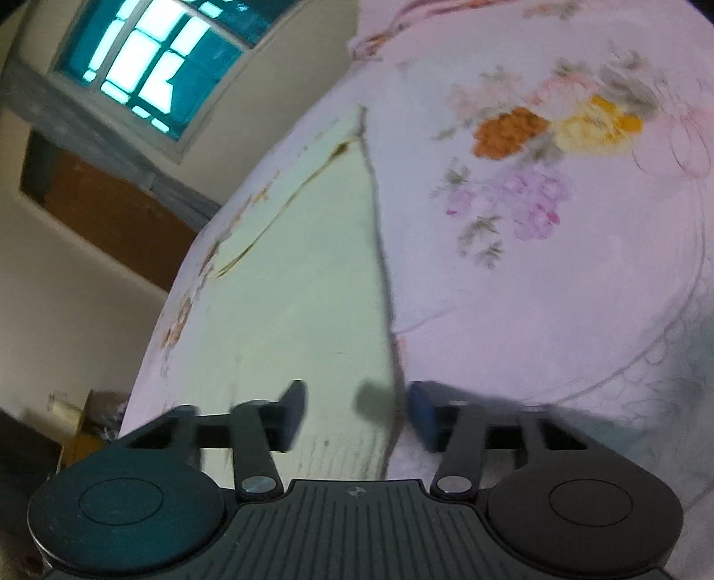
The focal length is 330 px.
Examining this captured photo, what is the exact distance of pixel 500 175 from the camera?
0.627ft

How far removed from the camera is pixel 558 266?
135mm

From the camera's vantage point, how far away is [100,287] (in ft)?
7.212

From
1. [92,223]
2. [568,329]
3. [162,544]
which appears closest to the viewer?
[162,544]

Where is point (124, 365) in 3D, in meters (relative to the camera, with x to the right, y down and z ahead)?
(-1.856, 0.473, 2.126)

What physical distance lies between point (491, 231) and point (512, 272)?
0.034 meters

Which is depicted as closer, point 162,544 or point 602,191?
point 162,544

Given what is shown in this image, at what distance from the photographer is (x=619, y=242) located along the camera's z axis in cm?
11.5

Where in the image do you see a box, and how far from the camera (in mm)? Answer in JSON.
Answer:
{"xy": [85, 428], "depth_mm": 1418}

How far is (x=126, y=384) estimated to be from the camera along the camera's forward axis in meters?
2.075

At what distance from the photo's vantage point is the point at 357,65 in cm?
87.5

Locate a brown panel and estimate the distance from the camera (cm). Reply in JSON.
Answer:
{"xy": [112, 214], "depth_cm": 201.0}

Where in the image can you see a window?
(147, 58)

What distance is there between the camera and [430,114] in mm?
308

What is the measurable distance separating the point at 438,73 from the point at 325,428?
0.434 meters

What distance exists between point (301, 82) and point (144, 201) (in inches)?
55.41

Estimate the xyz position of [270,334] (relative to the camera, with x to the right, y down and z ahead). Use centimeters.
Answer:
(-8.5, 2.8, 31.3)

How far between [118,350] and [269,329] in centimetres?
260.8

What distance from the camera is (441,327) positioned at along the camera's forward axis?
17.0 cm

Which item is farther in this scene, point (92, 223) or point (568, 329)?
point (92, 223)
